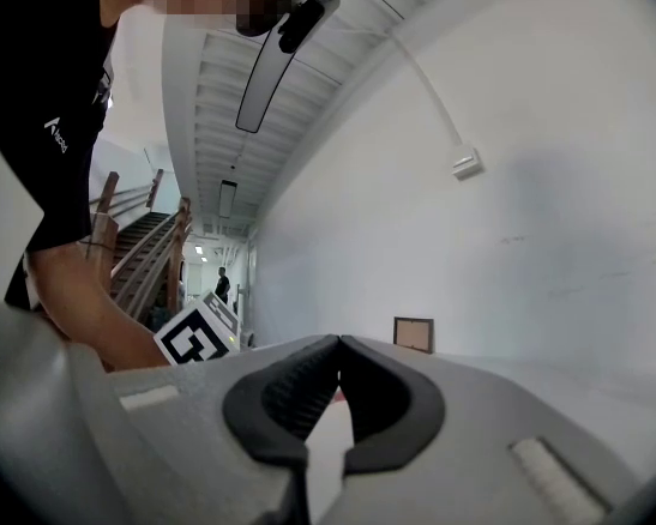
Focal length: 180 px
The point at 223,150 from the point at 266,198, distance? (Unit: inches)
Around 42.2 in
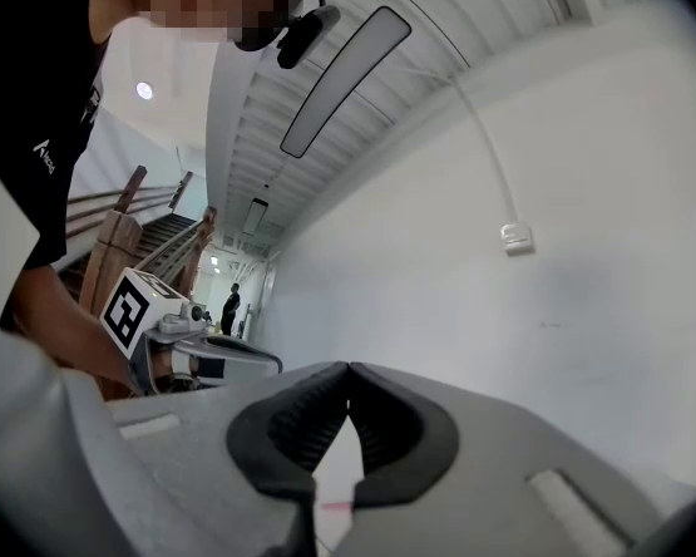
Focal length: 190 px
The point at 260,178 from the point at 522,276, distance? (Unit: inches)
Around 109.8 in
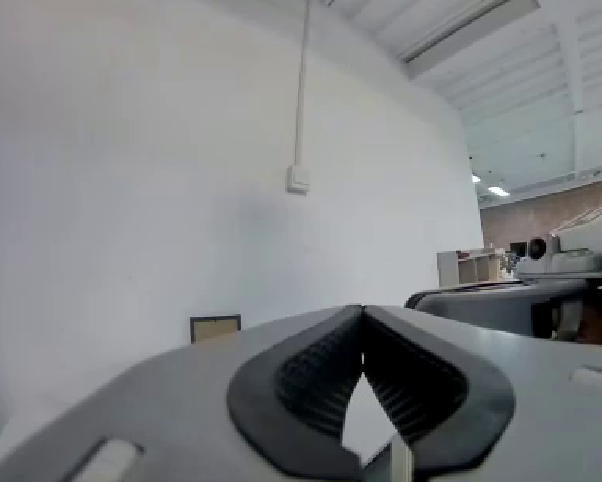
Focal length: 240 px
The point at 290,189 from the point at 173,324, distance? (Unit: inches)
Around 24.3 in
